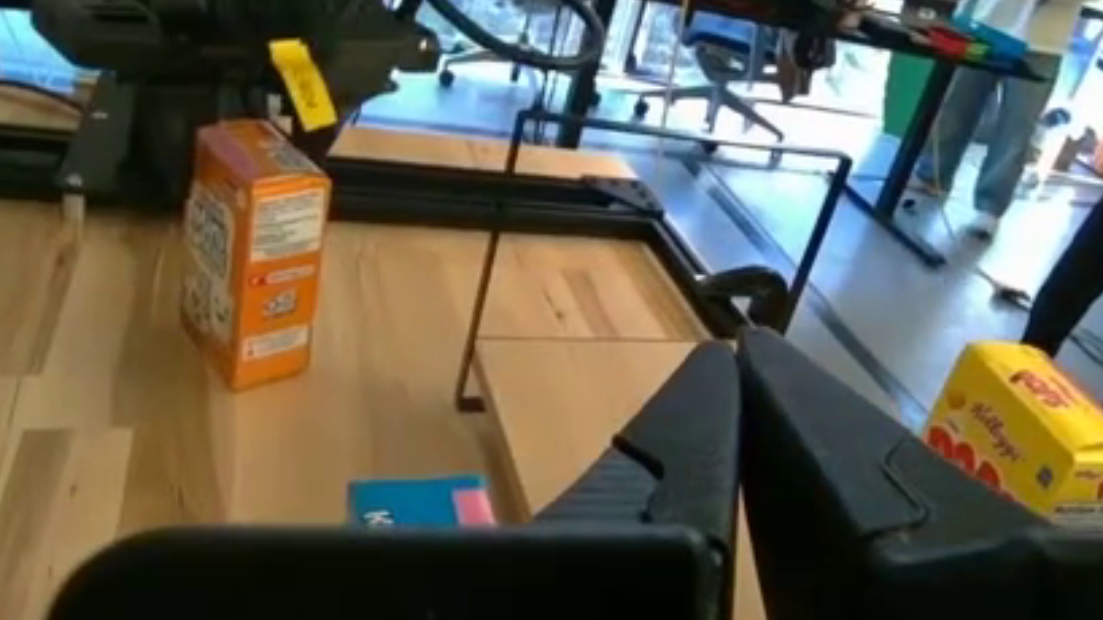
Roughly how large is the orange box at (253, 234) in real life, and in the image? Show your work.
True size ≈ 14.2 cm
Endpoints: (235, 389), (267, 121)
Apparent size = sqrt((267 - 235)^2 + (389 - 121)^2) = 270 px
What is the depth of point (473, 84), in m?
3.391
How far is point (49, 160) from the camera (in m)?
0.577
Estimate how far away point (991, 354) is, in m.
0.362
